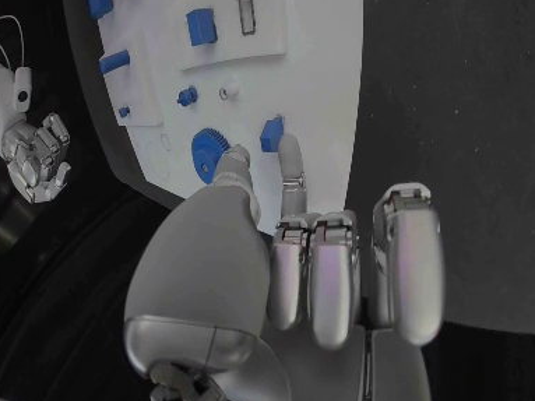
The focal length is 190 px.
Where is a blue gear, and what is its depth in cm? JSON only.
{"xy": [208, 146], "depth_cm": 17.8}
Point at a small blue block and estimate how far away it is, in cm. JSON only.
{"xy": [201, 20], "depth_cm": 10.8}
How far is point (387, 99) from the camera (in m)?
0.103
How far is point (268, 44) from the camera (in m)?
0.114
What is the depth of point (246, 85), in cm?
14.3
